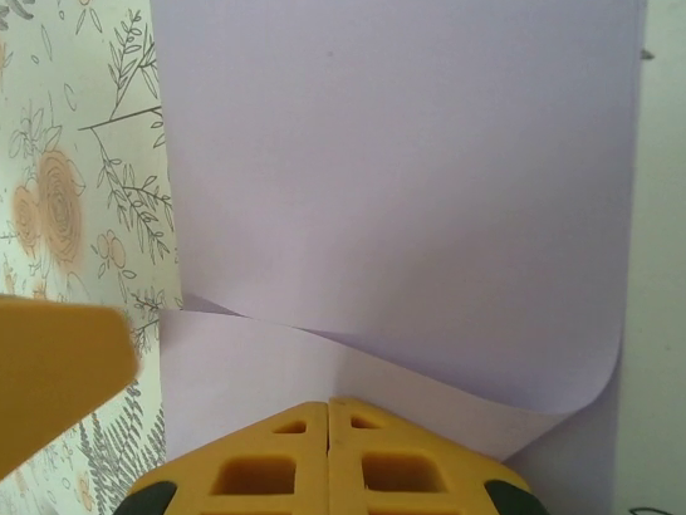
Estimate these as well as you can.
* **viewer distance to point (353, 431):** 8 centimeters
* **which nearer point (601, 513) vs point (228, 68):** point (601, 513)
* **nearest pick (point (165, 410), point (398, 47)):** point (398, 47)
* **range to point (167, 319):** 13 centimeters
